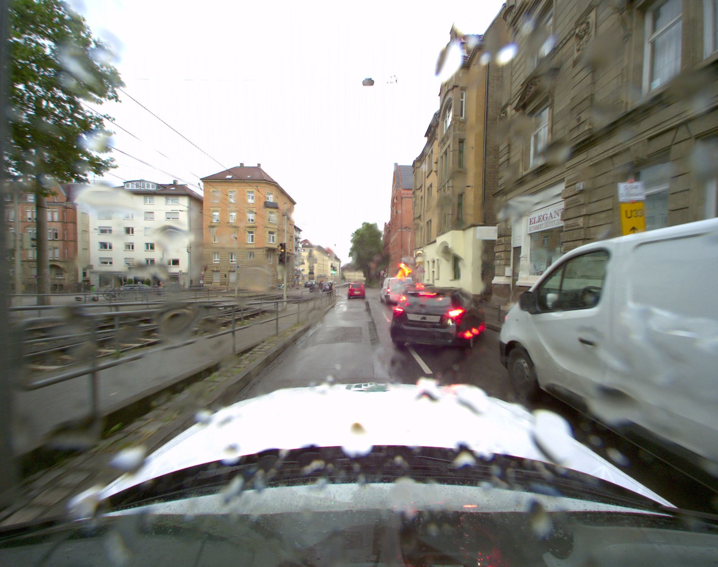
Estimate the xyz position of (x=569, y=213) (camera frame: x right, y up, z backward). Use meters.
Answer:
(6.43, 2.11, -8.39)

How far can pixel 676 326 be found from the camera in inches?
68.2

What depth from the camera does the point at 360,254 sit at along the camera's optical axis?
7846 centimetres

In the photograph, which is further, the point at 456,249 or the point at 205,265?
the point at 205,265

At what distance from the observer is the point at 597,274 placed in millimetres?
2307

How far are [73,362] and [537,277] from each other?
7.82m

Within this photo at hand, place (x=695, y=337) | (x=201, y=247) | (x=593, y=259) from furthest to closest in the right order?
(x=201, y=247)
(x=593, y=259)
(x=695, y=337)

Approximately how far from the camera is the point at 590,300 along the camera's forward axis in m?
2.43

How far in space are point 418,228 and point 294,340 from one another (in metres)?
27.5

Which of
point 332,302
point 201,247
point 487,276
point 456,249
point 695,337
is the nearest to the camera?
point 695,337

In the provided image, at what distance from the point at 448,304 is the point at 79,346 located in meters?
5.22

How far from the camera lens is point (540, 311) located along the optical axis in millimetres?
3108

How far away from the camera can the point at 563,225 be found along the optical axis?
8604 millimetres

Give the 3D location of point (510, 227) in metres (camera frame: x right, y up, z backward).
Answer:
(6.67, 2.43, -12.22)

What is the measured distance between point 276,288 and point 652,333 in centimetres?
4921

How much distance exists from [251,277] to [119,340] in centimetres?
4347

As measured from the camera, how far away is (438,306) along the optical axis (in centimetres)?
553

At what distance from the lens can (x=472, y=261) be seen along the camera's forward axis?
16132 millimetres

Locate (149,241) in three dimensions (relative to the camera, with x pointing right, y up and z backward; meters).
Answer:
(-38.70, 7.30, -48.42)

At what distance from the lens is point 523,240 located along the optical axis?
11.1m

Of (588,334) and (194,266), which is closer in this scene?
(588,334)

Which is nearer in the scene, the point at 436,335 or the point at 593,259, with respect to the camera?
the point at 593,259

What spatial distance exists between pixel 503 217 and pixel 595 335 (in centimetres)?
1156
